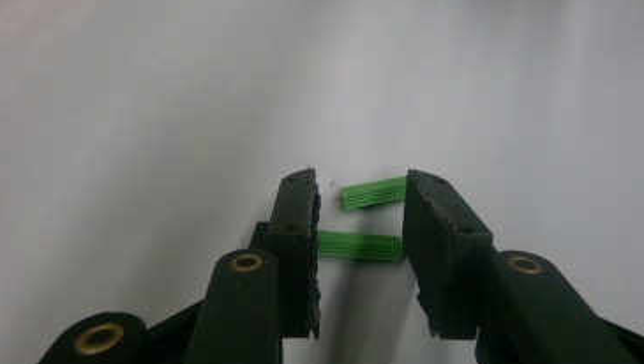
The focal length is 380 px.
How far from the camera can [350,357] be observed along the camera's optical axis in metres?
0.101

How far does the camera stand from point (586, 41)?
15.2cm

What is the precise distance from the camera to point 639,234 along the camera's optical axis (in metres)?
0.119

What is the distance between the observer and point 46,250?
0.362ft

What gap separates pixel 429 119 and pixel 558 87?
2.12 inches

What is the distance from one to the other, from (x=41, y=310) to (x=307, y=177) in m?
0.080

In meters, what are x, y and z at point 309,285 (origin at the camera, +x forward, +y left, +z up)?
(0.078, 0.002, -0.021)

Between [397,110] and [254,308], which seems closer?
[254,308]

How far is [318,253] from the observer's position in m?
0.110

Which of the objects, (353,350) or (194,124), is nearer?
(353,350)

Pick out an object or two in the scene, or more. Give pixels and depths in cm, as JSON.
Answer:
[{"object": "ribbed green plastic bar", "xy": [360, 248], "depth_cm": 11.1}]

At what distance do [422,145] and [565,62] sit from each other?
7.3 centimetres

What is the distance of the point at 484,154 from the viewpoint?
129 mm

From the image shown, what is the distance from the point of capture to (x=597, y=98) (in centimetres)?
14.0

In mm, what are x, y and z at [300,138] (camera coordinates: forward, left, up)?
(129, 7, 14)

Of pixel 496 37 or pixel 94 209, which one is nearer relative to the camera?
pixel 94 209

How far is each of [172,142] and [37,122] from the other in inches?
1.80

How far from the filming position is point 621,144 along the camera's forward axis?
13.2 cm
